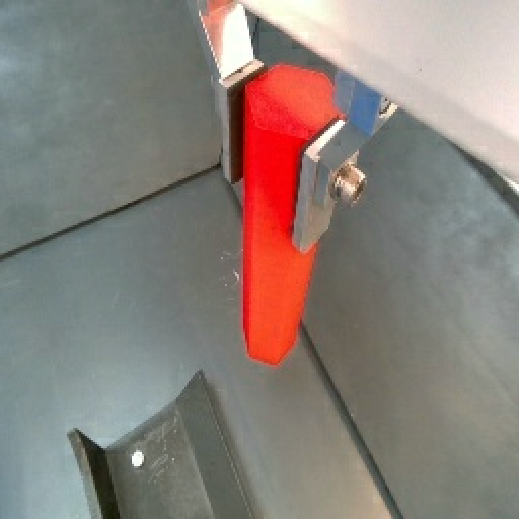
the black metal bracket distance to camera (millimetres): 291
